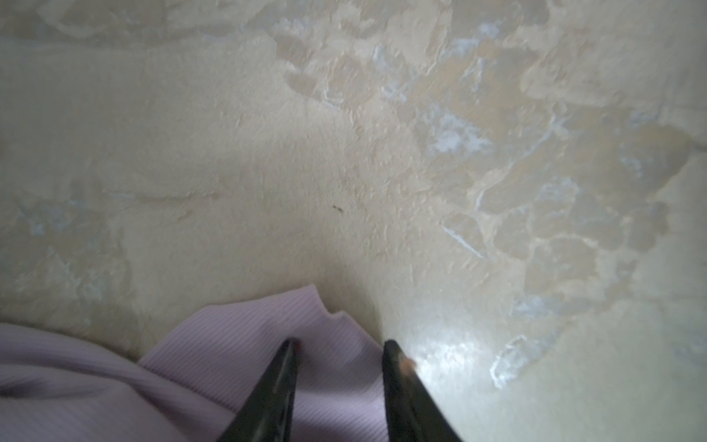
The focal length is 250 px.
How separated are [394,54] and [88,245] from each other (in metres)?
0.142

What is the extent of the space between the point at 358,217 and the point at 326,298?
1.32 inches

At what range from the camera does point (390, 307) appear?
0.332 ft

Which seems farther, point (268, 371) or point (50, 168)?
point (50, 168)

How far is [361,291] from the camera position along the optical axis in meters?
0.101

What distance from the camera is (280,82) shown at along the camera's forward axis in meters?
0.096

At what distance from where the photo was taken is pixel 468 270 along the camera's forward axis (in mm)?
100

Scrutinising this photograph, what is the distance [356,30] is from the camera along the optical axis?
0.308ft

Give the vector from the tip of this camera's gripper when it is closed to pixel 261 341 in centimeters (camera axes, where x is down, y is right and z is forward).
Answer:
(-0.3, -3.0, 0.4)

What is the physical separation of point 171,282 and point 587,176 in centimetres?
17.1

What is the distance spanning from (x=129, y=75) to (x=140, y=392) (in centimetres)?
11.6

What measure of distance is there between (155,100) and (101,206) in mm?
46

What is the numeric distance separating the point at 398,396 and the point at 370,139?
81 mm

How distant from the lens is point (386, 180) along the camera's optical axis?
9.8 centimetres

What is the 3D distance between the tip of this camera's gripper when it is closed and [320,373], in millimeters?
13

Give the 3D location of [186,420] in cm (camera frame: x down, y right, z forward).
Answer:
(7.7, -6.1, 9.8)

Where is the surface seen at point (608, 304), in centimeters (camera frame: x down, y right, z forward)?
(3.4, 10.9, 10.0)

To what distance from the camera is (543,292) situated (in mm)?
100

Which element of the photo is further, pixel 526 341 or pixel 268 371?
pixel 526 341

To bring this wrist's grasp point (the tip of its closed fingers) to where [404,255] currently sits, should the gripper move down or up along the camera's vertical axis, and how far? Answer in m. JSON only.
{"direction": "up", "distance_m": 0.035}

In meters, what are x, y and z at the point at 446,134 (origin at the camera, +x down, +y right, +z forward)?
(-0.029, 0.041, 0.096)

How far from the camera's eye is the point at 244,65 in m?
0.095

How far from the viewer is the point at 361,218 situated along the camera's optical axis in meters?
0.099

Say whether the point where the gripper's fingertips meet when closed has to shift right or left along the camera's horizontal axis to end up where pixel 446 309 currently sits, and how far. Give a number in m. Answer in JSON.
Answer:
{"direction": "right", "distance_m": 0.045}
